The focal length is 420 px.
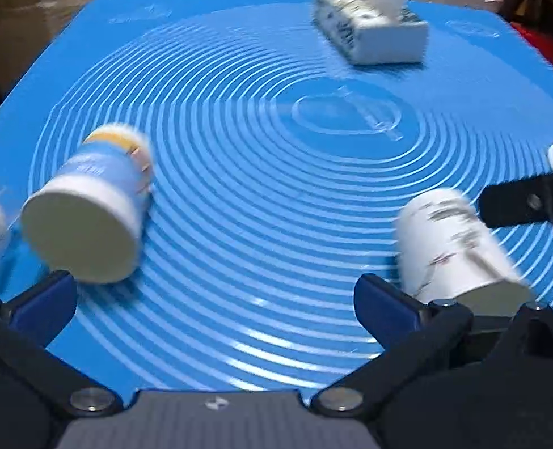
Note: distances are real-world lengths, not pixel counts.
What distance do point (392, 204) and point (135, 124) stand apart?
0.699 ft

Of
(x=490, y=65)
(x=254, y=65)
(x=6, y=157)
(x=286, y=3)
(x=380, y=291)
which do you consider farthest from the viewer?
(x=286, y=3)

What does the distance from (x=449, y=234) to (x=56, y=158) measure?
283 mm

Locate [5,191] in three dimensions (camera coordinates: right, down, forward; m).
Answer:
(-0.168, -0.017, 0.225)

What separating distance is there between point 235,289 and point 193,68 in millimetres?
258

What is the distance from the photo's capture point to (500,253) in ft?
0.600

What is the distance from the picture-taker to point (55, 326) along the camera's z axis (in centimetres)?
11.1

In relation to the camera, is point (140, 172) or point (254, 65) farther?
point (254, 65)

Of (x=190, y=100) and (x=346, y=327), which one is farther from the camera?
(x=190, y=100)

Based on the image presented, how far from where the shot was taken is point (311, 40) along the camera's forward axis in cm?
45.3

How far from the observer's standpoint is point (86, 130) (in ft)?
1.063

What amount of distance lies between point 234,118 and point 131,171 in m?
0.137

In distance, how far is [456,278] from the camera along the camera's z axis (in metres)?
0.172

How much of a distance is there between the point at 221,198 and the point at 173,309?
89 mm

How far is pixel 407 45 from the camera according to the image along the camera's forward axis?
407 millimetres

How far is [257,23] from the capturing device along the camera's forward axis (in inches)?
18.83

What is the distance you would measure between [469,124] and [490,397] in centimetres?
35.2

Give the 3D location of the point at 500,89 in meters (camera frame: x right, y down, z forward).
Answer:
(0.258, -0.142, 0.411)

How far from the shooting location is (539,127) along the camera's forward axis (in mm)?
367

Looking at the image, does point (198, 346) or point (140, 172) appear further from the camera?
point (140, 172)

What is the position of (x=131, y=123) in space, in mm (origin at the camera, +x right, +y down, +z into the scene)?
(-120, -83, 332)

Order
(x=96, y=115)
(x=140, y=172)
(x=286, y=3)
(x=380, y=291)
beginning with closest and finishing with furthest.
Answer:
(x=380, y=291), (x=140, y=172), (x=96, y=115), (x=286, y=3)

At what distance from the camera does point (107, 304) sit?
0.221 m
